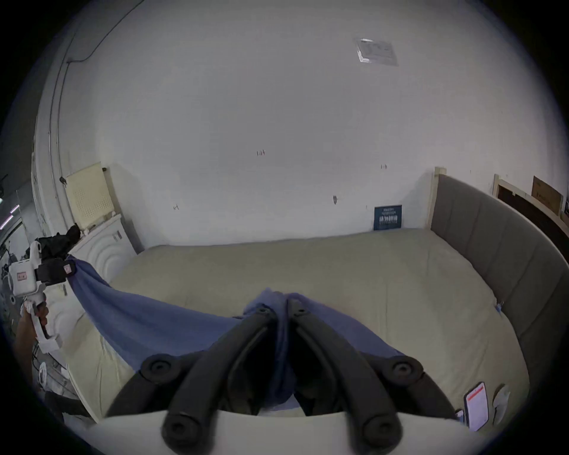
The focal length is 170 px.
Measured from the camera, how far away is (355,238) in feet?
2.635

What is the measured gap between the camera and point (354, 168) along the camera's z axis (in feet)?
2.454

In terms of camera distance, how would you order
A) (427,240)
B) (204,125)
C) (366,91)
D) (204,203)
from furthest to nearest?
(204,203), (204,125), (427,240), (366,91)

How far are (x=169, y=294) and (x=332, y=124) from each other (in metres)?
1.071

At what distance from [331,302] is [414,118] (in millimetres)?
961

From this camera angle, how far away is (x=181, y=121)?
2.282 feet

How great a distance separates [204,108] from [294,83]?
0.468 m

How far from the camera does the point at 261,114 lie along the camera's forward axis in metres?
0.671

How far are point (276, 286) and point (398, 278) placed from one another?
0.458 metres

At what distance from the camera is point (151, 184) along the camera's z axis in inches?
34.99

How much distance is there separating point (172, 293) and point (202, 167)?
25.96 inches

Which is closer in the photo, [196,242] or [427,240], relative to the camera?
[427,240]

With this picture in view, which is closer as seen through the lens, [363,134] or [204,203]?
[363,134]

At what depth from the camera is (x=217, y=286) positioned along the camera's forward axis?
638 millimetres

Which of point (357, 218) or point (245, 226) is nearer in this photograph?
point (357, 218)

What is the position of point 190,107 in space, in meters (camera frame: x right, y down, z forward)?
(-0.505, -0.648, 0.657)

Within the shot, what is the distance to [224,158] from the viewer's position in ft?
2.574

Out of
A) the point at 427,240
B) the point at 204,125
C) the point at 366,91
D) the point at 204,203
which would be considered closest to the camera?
the point at 366,91

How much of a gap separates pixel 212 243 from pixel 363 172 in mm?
982

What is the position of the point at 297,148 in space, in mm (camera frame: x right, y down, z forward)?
(63, -373, 737)

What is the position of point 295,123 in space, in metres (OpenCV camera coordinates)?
(0.051, -0.482, 0.683)

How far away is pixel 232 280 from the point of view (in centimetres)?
66.6

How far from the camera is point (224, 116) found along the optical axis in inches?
26.87
